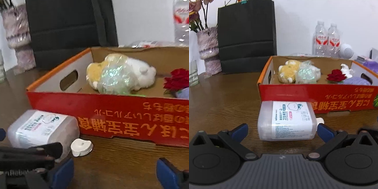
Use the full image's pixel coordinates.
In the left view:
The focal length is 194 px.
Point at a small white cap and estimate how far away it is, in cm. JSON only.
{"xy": [81, 147], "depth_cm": 24.5}
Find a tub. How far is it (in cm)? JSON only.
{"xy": [42, 126], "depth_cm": 23.5}
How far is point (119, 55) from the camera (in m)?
0.396
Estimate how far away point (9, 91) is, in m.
0.487
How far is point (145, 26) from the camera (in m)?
0.527
